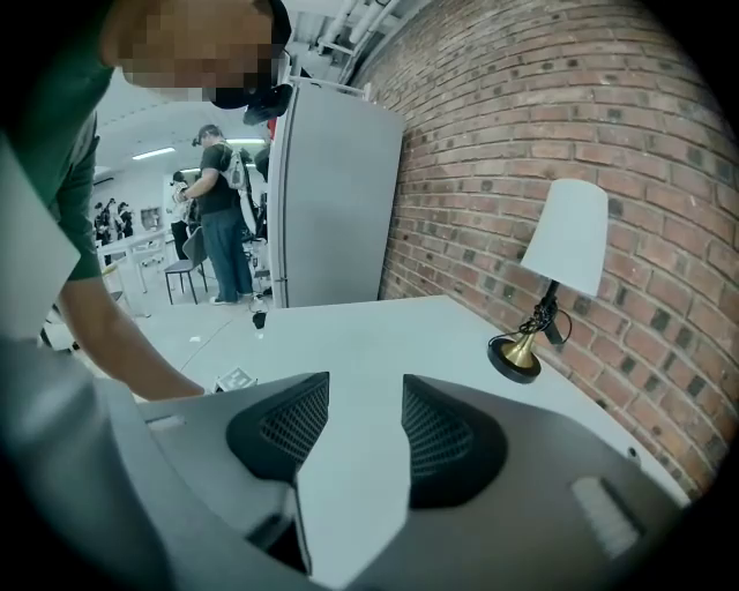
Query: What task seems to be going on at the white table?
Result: Placing or picking up a small object
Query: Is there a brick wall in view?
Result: Yes, there is a brick wall on the right.
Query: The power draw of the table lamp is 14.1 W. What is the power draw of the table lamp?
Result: 14.1 W
Query: depth of the grey cabinet at (335,207)
I need it in inches.
Result: 27 in
Query: Given point (396,410) and point (463,237), return the one closer to the camera.
Result: point (396,410)
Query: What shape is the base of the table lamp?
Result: The lamp's base is round.
